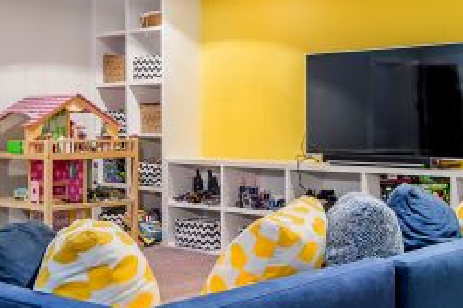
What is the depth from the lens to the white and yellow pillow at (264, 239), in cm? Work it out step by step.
Opposite edges: (208, 273), (327, 243)
Physical span across the view ~ 32.1 cm
Span in the image = sqrt((327 - 208)**2 + (273 - 243)**2) = 123 px
Focal length ~ 790 px
Depth = focal length * physical span / span in the image = 790 * 32.1 / 123 = 206.2 cm
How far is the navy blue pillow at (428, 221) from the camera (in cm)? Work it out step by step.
Opposite edges: (409, 184), (432, 245)
Physical span across the view ~ 21.8 cm
Span in the image = sqrt((432 - 409)**2 + (245 - 184)**2) = 65 px
Depth = focal length * physical span / span in the image = 790 * 21.8 / 65 = 265.0 cm
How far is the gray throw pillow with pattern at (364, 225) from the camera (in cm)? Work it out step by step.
Opposite edges: (326, 235), (403, 234)
Physical span across the view ~ 21.7 cm
Span in the image = sqrt((403 - 326)**2 + (235 - 234)**2) = 77 px
Depth = focal length * physical span / span in the image = 790 * 21.7 / 77 = 222.6 cm
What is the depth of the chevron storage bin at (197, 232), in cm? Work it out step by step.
Opposite edges: (173, 234), (221, 234)
Physical span across the view ~ 38.5 cm
Span in the image = 221 - 173 = 48 px
Depth = focal length * physical span / span in the image = 790 * 38.5 / 48 = 633.6 cm
